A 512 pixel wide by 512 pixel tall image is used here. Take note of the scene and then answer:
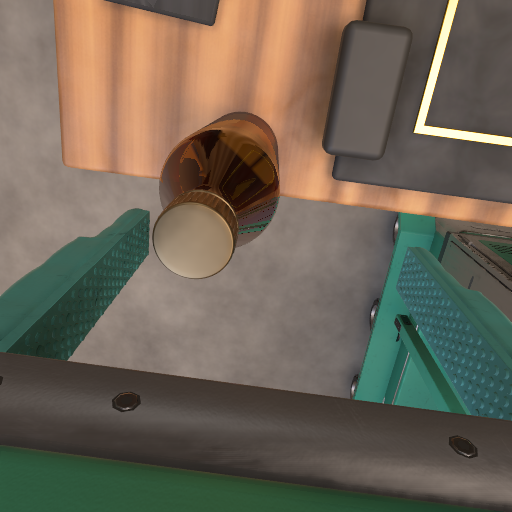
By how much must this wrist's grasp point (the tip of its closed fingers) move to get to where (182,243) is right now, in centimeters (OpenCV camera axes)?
(-3.8, -0.2, -5.3)

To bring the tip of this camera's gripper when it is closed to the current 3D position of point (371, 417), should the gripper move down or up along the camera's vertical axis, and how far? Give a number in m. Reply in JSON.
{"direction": "down", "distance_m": 0.032}

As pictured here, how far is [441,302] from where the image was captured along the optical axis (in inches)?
6.25

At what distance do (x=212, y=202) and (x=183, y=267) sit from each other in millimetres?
28

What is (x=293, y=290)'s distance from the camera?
1269 millimetres

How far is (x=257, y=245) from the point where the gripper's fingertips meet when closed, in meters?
1.009

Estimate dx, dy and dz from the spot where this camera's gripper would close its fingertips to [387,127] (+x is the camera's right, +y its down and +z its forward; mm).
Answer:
(95, -100, 119)

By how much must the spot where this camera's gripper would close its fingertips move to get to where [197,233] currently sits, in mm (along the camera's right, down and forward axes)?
(-32, -5, -54)

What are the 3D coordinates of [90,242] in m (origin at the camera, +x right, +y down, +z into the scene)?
(-0.063, -0.005, 0.156)

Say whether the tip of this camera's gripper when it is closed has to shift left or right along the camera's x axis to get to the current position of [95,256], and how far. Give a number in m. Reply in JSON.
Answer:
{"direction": "left", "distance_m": 0.068}

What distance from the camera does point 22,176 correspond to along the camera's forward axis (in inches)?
45.91

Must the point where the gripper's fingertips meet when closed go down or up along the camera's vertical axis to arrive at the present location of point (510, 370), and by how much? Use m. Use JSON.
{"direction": "down", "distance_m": 0.035}

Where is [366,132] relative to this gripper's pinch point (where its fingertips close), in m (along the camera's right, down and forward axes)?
(0.079, -0.096, 0.121)

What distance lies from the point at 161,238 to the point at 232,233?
2.7 centimetres

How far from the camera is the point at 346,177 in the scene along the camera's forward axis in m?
0.369

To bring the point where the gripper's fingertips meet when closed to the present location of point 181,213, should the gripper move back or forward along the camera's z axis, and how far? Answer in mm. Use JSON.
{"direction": "back", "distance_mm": 57}

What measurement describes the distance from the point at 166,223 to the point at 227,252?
0.025m

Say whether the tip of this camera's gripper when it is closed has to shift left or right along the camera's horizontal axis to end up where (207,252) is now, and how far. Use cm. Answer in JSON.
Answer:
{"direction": "left", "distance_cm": 2.9}

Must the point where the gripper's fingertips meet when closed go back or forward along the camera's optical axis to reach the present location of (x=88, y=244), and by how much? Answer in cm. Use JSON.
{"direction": "back", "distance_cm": 5.5}

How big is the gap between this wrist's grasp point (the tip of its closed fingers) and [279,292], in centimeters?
107.4
